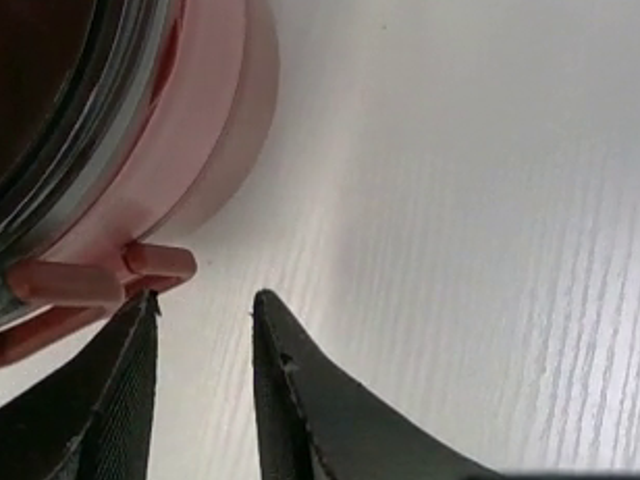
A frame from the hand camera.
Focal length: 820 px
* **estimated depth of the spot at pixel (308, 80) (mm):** 309
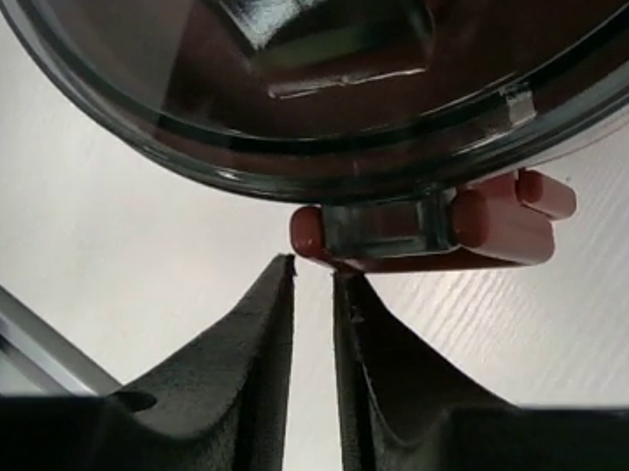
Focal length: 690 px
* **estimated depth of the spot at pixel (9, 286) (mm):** 372
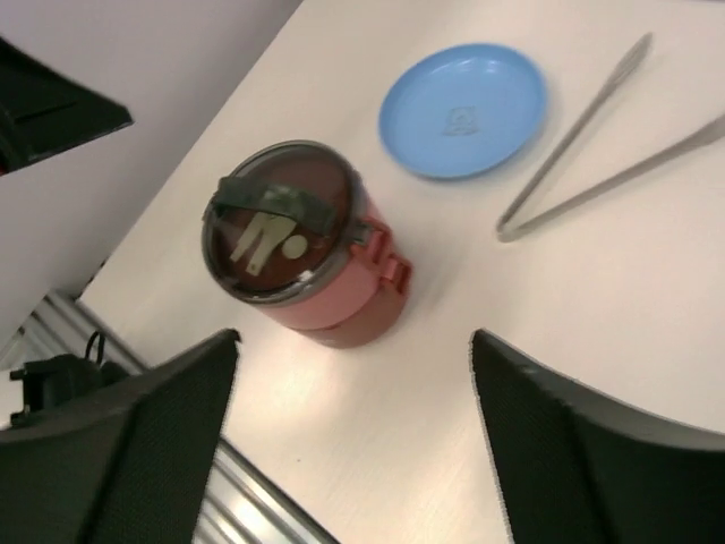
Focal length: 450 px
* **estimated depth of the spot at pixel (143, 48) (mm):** 664
